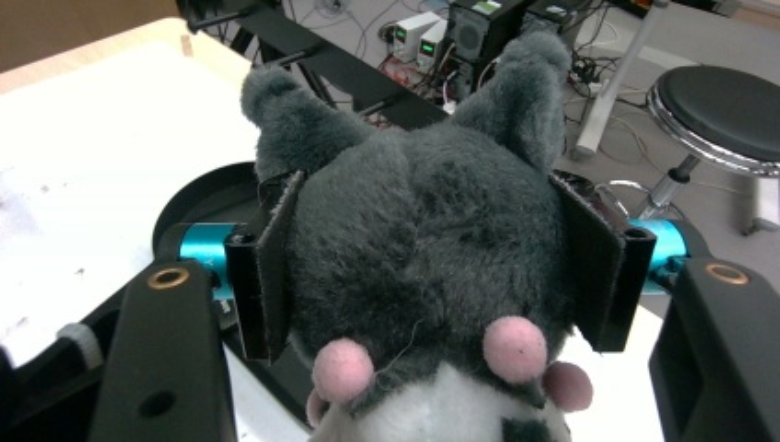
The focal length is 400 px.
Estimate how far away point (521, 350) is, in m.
0.069
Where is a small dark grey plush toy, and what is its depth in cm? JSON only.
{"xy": [431, 284], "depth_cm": 7.9}
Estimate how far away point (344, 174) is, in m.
0.091
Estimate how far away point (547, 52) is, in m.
0.092
